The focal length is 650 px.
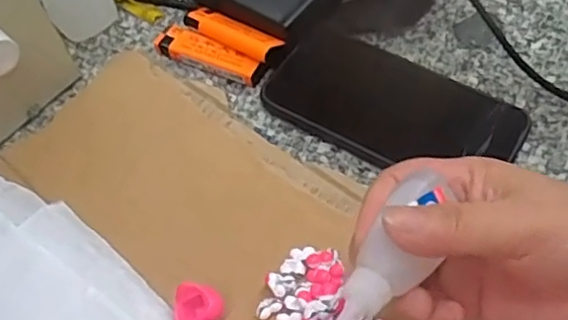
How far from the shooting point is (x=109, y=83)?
0.465 meters

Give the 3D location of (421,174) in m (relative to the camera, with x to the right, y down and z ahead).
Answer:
(0.057, 0.006, 0.265)

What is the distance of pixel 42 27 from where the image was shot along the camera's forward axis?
1.407 feet

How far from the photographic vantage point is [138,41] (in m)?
0.487

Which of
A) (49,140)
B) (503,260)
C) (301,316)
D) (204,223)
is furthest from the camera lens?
(49,140)

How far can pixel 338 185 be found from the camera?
0.397m

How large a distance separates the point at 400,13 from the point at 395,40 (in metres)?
0.025

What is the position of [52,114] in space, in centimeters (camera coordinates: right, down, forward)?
(-15.8, -3.1, 46.0)

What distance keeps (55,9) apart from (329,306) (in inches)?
11.64

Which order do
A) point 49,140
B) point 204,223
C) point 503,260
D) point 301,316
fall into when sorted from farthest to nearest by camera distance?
1. point 49,140
2. point 204,223
3. point 301,316
4. point 503,260

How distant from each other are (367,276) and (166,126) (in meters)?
0.228

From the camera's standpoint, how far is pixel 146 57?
0.475 m

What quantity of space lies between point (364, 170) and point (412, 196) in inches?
5.66

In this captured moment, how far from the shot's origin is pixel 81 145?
42.9 cm

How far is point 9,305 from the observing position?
0.358 m

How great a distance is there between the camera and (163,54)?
473 mm

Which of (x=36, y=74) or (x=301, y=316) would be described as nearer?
(x=301, y=316)

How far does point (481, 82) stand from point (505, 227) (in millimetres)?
214

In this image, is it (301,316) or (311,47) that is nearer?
(301,316)

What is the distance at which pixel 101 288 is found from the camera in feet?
1.172

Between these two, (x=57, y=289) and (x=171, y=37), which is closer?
(x=57, y=289)

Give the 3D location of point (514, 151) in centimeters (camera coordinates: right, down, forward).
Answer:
(14.5, -0.5, 40.0)

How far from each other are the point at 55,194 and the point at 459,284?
0.817 ft
